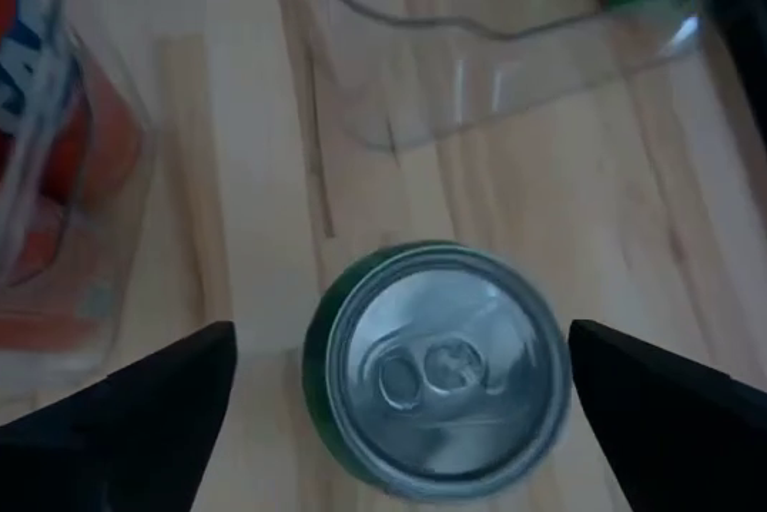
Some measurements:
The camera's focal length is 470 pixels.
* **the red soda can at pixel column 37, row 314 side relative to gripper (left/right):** Left
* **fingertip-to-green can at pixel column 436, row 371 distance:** 0.012 meters
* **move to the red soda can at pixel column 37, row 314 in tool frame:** 0.123 meters left, 0.021 meters down and 0.053 meters forward
